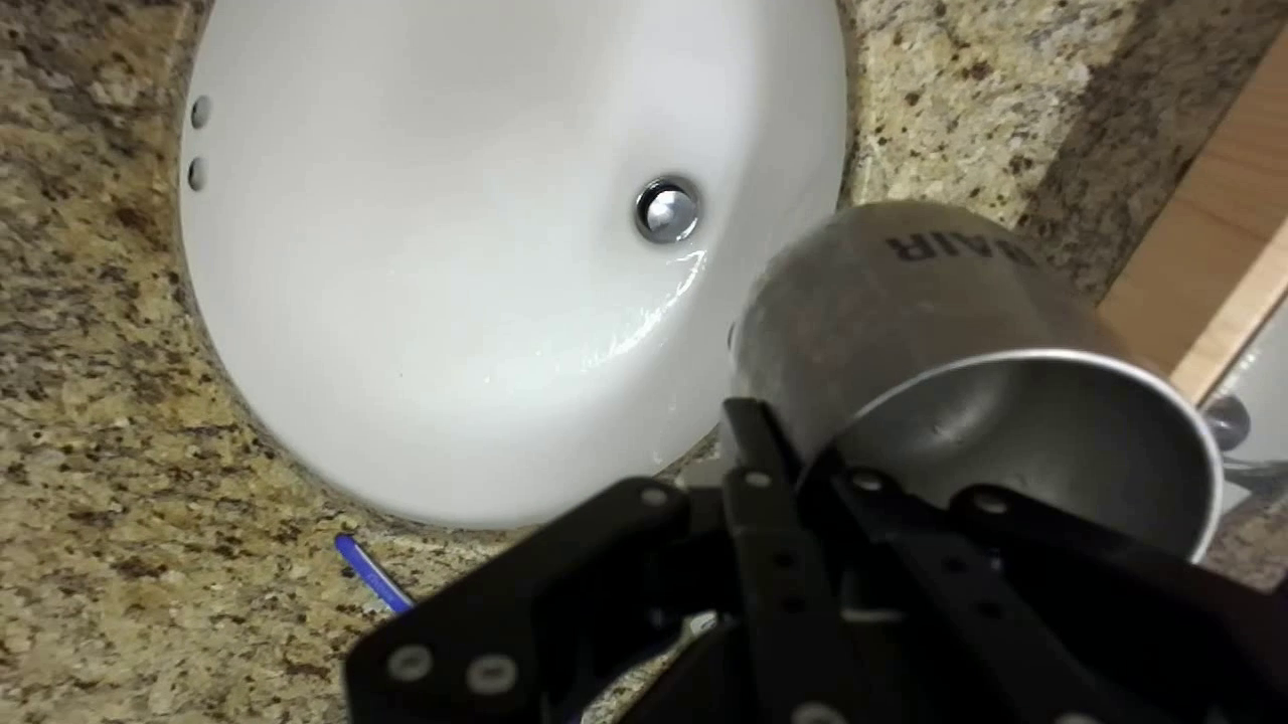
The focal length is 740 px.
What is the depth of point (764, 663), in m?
0.076
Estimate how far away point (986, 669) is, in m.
0.076
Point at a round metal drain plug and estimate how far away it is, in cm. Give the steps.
Location: (668, 209)
Edges: (667, 177), (667, 242)
Apparent size = 242 - 177 = 65 px
Real size ~ 4.9 cm
Depth = focal length * real size / apparent size = 740 * 4.9 / 65 = 55.8 cm
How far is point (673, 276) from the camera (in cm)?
58.1
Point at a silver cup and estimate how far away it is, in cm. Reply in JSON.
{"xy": [928, 358], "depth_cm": 13.3}
